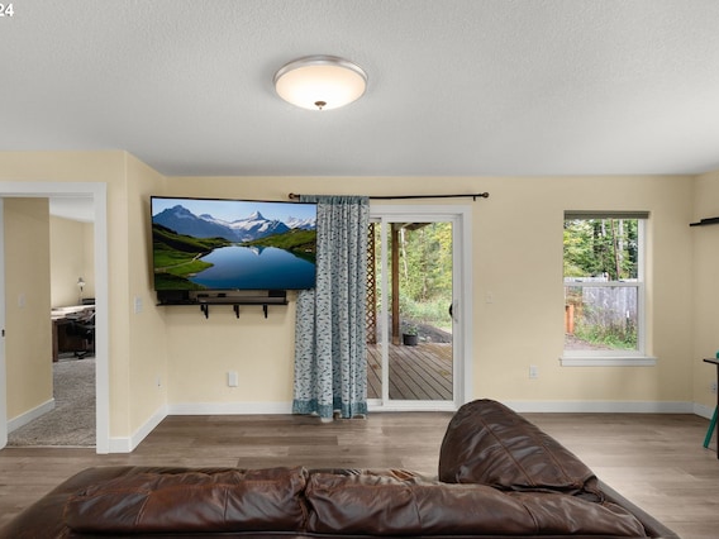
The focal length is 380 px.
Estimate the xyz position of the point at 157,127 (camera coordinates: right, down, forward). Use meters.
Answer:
(-1.34, -0.94, 2.53)

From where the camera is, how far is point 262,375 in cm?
384

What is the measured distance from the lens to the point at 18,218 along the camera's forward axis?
354cm

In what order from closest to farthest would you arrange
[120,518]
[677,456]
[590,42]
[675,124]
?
1. [120,518]
2. [590,42]
3. [675,124]
4. [677,456]

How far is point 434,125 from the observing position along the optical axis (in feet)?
8.29

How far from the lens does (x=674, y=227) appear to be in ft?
12.6

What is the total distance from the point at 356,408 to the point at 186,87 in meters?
3.02

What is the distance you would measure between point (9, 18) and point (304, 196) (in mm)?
2459

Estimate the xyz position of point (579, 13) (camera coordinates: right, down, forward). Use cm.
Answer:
(83, -96, 143)

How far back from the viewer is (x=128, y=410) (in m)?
3.04

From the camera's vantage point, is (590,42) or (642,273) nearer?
(590,42)

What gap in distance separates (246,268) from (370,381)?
70.5 inches

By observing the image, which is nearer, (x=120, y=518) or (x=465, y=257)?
(x=120, y=518)

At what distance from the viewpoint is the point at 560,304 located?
3878 millimetres

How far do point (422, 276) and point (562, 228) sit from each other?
4.91 ft

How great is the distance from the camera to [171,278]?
345 centimetres

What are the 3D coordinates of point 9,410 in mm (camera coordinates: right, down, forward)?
(-3128, 1262, 3416)

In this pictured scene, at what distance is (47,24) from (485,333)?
3.82 m

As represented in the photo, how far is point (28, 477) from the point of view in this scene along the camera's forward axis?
2661 mm

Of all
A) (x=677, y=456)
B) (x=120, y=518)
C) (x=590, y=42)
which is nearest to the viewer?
(x=120, y=518)

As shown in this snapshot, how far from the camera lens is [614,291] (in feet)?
13.2

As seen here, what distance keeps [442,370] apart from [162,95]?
3469mm

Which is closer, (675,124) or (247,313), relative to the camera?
(675,124)
